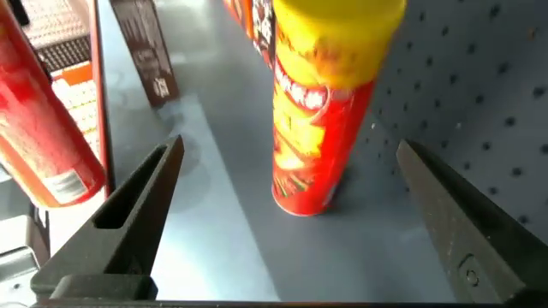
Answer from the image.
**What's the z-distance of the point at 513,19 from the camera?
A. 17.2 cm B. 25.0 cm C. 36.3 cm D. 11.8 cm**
A

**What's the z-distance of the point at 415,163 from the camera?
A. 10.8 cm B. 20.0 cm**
A

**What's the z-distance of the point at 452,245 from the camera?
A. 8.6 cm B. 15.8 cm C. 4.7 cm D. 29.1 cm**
A

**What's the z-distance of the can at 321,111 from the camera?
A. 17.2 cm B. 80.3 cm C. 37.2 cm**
A

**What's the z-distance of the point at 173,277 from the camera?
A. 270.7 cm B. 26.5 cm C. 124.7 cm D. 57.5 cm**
B

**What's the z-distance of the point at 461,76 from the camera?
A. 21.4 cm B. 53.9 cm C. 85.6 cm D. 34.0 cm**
A

